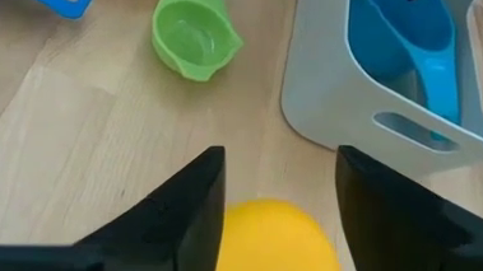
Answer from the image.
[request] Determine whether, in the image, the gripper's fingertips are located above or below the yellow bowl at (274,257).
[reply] above
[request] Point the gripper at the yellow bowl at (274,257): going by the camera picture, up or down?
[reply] down
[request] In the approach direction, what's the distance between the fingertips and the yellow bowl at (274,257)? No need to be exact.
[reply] 5 cm
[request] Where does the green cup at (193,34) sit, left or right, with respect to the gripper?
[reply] left
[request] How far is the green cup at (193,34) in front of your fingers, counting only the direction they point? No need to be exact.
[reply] 17 cm
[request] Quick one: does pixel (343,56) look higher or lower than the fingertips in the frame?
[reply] higher
